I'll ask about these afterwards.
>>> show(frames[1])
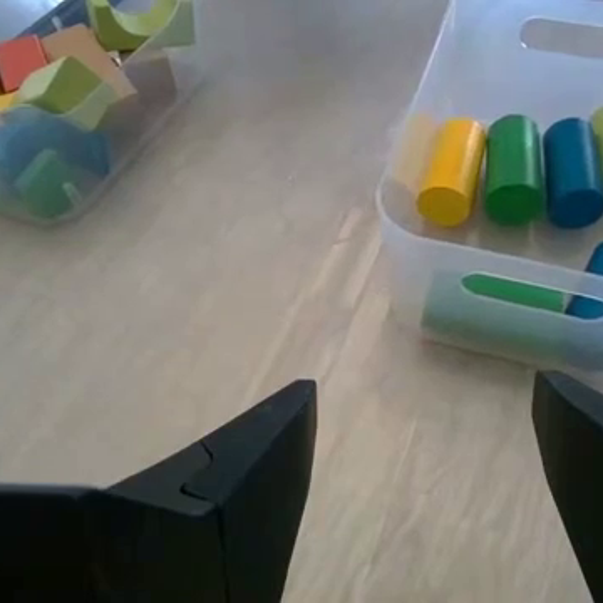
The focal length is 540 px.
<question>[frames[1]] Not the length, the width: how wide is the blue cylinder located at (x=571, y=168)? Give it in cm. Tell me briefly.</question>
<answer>Just about 2.6cm.</answer>
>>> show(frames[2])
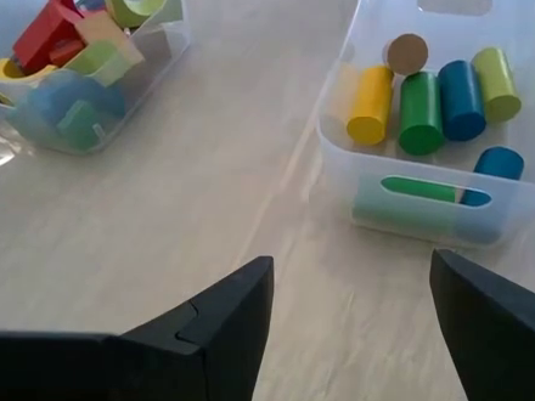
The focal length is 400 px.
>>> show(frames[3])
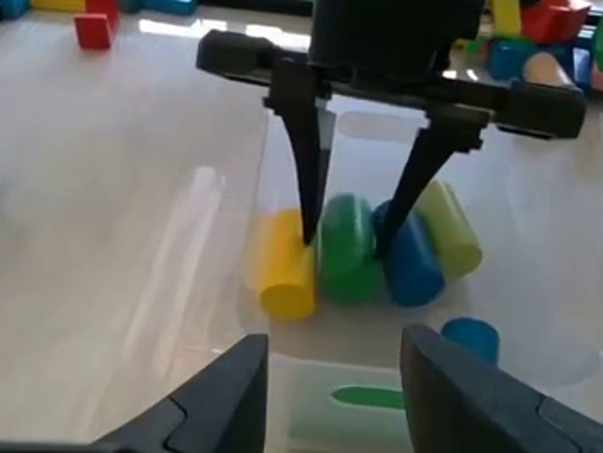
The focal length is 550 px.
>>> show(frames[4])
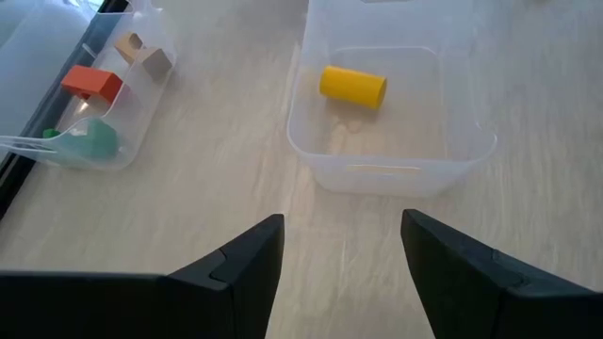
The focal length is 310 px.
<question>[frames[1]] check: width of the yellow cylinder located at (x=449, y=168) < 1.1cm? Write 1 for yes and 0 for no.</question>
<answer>0</answer>
